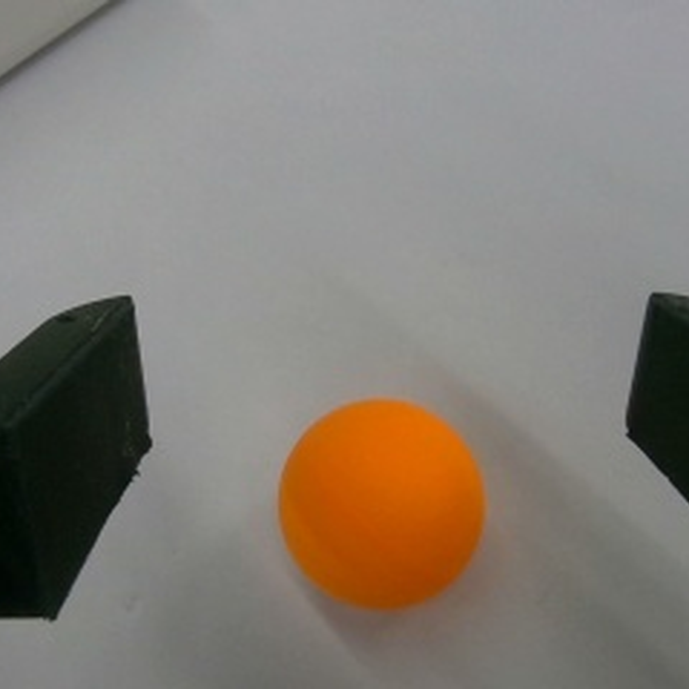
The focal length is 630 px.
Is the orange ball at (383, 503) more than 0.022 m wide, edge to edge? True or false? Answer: True
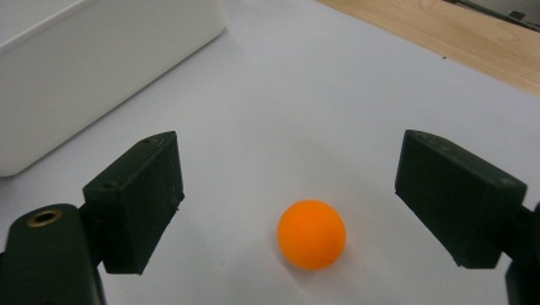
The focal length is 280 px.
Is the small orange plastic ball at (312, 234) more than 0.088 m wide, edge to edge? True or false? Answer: False
